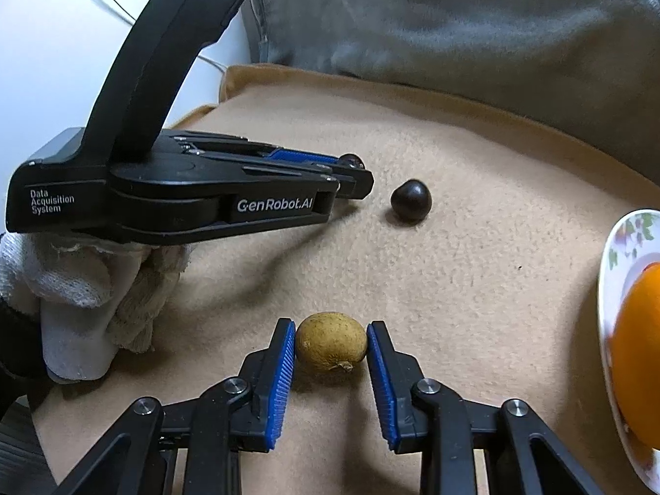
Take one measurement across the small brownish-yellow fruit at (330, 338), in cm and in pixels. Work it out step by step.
Physical span ~ 2.4 cm
Edge pixels: (329, 312), (333, 369)
Apparent span = sqrt((333 - 329)**2 + (369 - 312)**2) = 57 px
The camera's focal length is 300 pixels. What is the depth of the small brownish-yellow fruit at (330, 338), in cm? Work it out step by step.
Depth = focal length * physical span / apparent span = 300 * 2.4 / 57 = 12.6 cm
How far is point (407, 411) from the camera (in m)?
0.072
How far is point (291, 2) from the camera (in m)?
0.268
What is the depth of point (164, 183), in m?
0.070
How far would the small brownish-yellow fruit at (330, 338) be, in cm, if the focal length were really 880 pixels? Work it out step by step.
Depth = focal length * physical span / apparent span = 880 * 2.4 / 57 = 37.1 cm
